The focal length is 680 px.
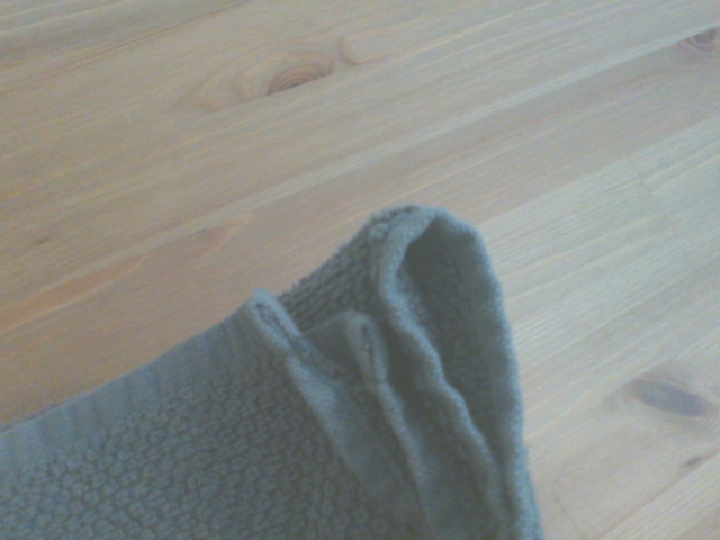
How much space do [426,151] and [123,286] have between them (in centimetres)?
14.8

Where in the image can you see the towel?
(371,416)

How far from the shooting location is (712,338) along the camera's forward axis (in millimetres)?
327

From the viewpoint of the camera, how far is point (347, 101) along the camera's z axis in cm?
31.5

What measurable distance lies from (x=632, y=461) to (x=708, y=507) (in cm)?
4.0

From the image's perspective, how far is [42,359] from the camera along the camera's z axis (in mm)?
251

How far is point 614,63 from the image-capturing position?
362 mm

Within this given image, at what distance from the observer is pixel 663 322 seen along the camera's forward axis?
0.323m

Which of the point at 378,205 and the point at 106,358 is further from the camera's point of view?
the point at 378,205

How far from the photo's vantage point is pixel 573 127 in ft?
1.125

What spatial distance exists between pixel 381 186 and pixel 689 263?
0.158m

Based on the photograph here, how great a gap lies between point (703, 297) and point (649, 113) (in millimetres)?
100

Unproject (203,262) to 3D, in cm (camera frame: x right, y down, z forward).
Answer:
(-6.2, -0.6, 27.6)

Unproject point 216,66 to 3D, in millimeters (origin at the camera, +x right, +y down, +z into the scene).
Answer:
(-62, -94, 303)

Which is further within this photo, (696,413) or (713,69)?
(713,69)

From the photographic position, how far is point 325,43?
0.321 meters

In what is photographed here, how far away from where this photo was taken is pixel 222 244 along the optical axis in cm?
28.1

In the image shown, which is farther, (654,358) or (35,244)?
(654,358)
